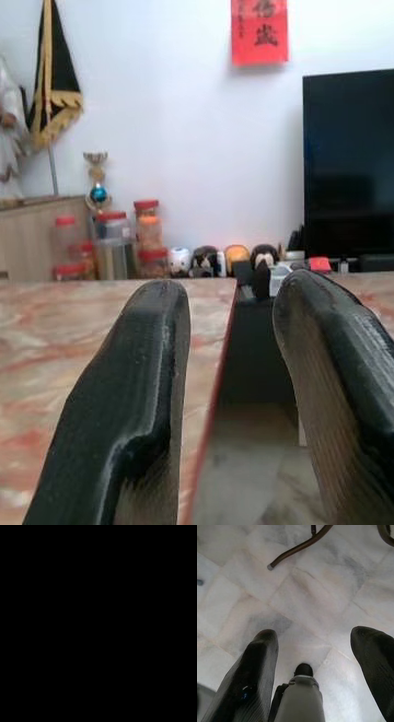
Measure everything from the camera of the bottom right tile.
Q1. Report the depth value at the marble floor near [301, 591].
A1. About 0.685 metres

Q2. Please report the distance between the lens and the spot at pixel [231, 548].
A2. About 0.806 metres

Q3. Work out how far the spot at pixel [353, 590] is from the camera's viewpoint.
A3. About 0.660 metres

